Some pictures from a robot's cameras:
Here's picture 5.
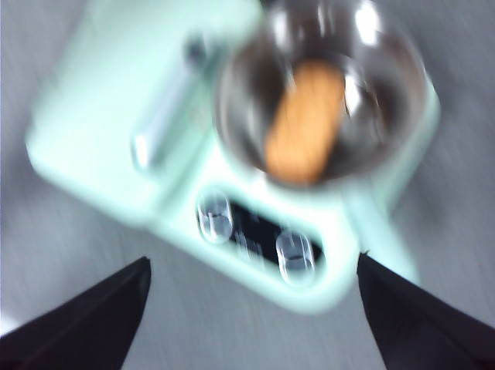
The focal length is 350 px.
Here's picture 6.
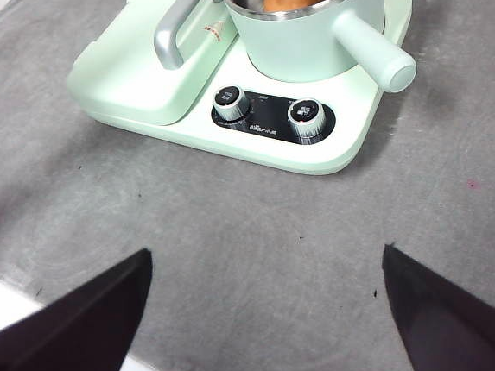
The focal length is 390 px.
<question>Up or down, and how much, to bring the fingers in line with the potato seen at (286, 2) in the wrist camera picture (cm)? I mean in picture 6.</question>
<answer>Roughly 8.3 centimetres up.</answer>
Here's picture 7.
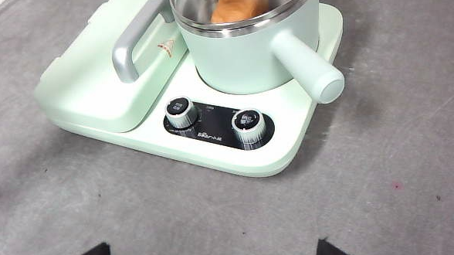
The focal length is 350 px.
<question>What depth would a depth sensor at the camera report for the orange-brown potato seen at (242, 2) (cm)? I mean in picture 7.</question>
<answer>35.5 centimetres.</answer>
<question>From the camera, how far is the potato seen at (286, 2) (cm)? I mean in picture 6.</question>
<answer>Depth: 33.8 centimetres.</answer>
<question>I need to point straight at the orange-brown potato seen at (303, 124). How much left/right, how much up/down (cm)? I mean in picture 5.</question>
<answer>Jog 3.6 centimetres to the right and 2.1 centimetres up.</answer>
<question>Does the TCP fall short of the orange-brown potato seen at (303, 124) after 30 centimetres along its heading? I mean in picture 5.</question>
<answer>No.</answer>
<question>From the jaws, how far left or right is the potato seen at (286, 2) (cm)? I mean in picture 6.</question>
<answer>Maybe 1.6 centimetres to the right.</answer>
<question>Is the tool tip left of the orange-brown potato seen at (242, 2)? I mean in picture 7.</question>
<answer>Yes.</answer>
